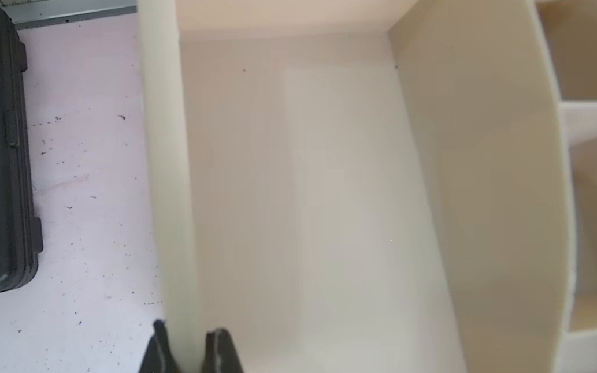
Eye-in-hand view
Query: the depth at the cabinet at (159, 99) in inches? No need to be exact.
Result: Roughly 3 inches.
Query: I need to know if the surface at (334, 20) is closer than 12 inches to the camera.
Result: Yep.
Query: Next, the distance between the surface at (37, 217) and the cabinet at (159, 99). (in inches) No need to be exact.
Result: Roughly 11 inches.
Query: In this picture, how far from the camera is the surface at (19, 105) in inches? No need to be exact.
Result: Roughly 11 inches.
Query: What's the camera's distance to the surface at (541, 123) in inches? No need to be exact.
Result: Roughly 5 inches.
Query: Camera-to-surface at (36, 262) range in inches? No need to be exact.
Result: Roughly 11 inches.
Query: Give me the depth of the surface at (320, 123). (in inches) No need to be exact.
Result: Roughly 6 inches.
